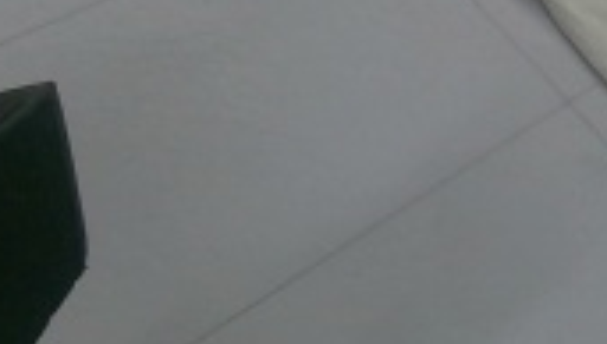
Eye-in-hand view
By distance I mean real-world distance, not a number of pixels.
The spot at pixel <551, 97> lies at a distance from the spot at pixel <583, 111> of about 0.010 m.
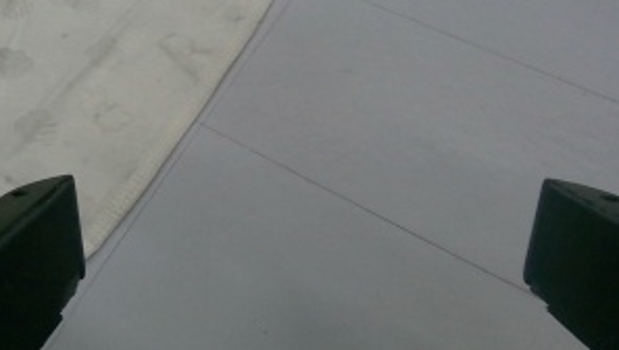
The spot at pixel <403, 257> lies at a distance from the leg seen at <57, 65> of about 0.166 m.
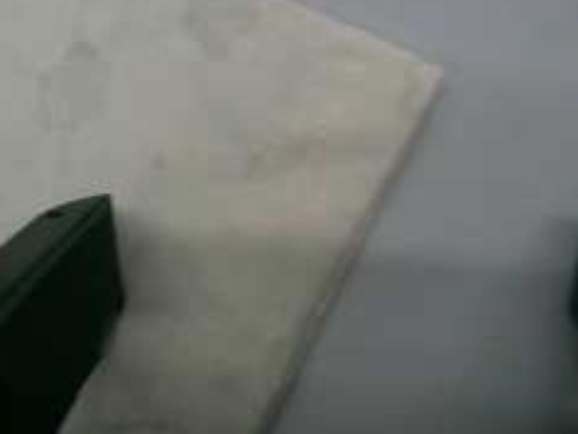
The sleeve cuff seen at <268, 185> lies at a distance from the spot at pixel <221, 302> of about 0.023 m.
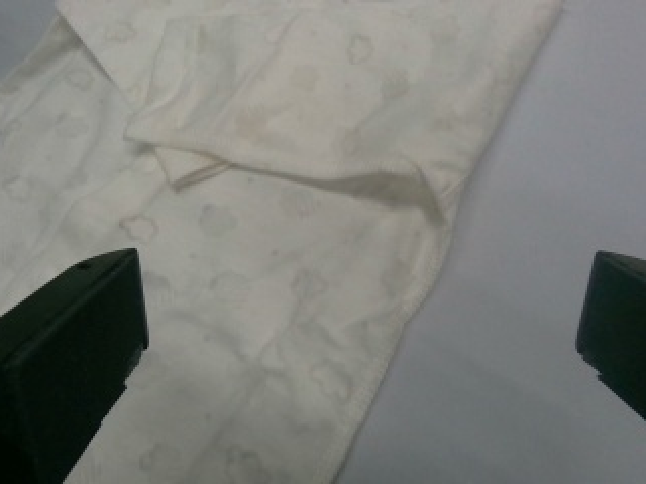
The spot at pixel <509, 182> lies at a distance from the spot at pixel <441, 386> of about 0.086 m.
